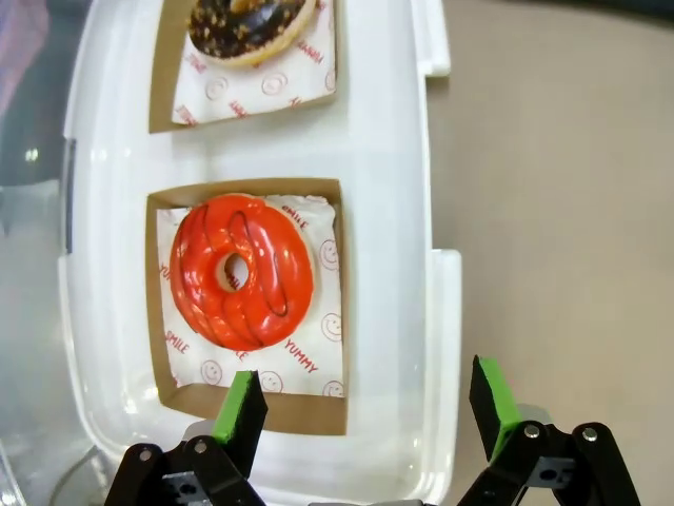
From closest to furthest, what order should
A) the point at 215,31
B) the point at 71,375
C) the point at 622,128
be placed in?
the point at 622,128
the point at 215,31
the point at 71,375

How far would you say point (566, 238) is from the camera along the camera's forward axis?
0.200m

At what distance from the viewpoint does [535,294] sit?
0.205m

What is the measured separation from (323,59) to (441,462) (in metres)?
0.254

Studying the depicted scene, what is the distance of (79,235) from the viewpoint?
0.269m

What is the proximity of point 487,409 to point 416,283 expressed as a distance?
0.358 ft

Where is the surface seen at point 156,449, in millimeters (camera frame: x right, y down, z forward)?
(-50, 53, 89)

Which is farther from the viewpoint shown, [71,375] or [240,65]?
[71,375]

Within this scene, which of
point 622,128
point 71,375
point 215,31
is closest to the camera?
point 622,128

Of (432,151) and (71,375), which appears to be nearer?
(432,151)

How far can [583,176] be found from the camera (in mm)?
196

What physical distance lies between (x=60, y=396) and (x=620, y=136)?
468mm

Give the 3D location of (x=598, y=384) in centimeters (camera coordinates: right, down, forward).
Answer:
(16.8, 8.1, 19.6)

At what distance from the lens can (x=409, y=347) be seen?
0.218 metres

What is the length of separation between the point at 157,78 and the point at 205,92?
0.123 ft

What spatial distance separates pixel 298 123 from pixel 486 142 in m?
0.116

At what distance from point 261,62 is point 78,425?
33.4cm

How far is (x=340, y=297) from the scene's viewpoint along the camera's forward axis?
0.222 meters

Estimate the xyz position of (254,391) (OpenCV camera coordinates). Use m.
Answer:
(-0.029, 0.047, 0.128)

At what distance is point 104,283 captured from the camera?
274 mm

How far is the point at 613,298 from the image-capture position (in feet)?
0.633

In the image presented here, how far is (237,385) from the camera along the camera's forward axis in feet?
0.405

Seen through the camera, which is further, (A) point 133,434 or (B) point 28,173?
(A) point 133,434
